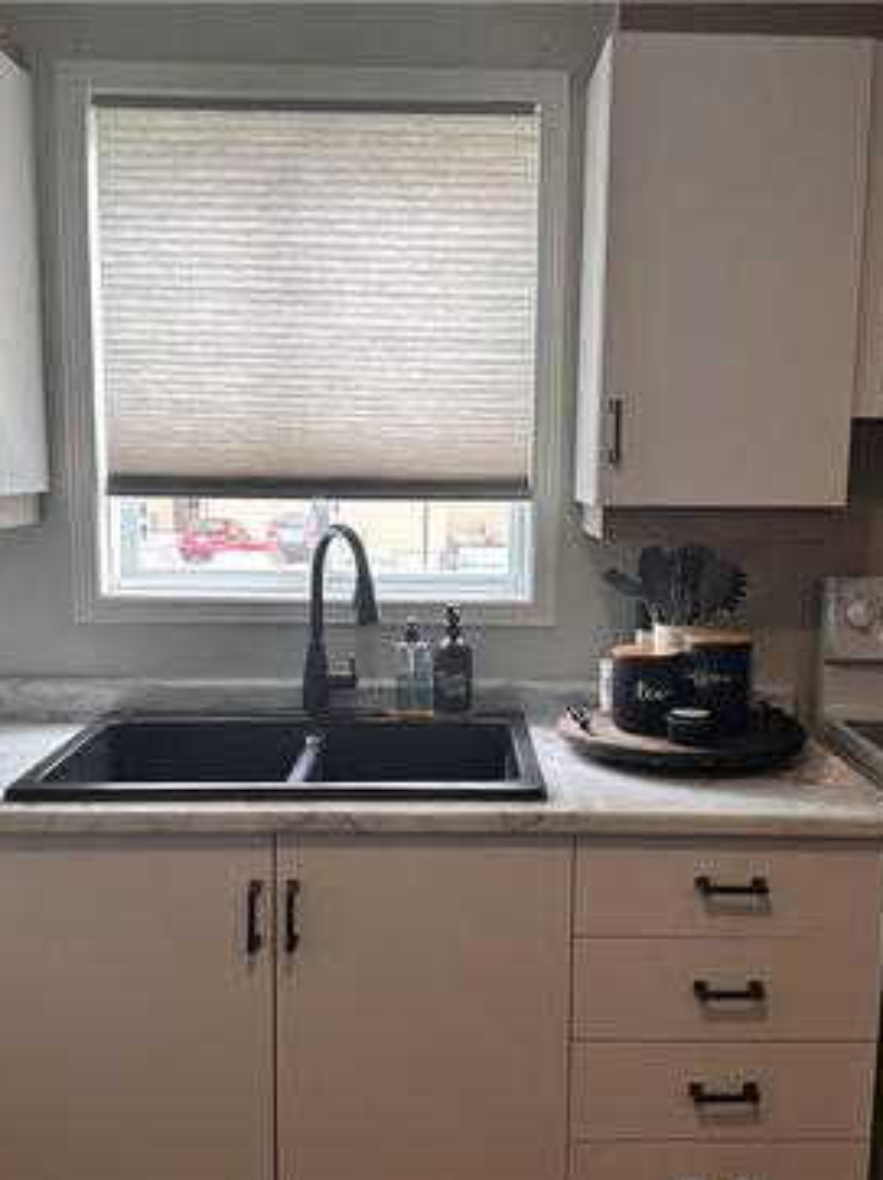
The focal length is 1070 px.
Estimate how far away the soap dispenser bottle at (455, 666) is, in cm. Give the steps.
Edge pixels: (453, 606), (453, 714)
Physical span ≈ 21.1 cm
Span in the image = 714 − 606 = 108 px
Depth = focal length × physical span / span in the image = 1070 × 21.1 / 108 = 209.0 cm
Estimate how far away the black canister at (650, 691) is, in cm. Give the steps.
Edge pixels: (650, 650), (650, 736)
Physical span ≈ 15.1 cm
Span in the image = 736 − 650 = 86 px
Depth = focal length × physical span / span in the image = 1070 × 15.1 / 86 = 187.9 cm
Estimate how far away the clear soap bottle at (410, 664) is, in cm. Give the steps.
Edge pixels: (412, 616), (411, 713)
Physical span ≈ 19.1 cm
Span in the image = √((412 − 411)² + (713 − 616)²) = 97 px
Depth = focal length × physical span / span in the image = 1070 × 19.1 / 97 = 210.7 cm
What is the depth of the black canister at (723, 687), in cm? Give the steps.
Edge pixels: (719, 628), (719, 734)
Physical span ≈ 18.5 cm
Span in the image = 734 − 628 = 106 px
Depth = focal length × physical span / span in the image = 1070 × 18.5 / 106 = 186.7 cm
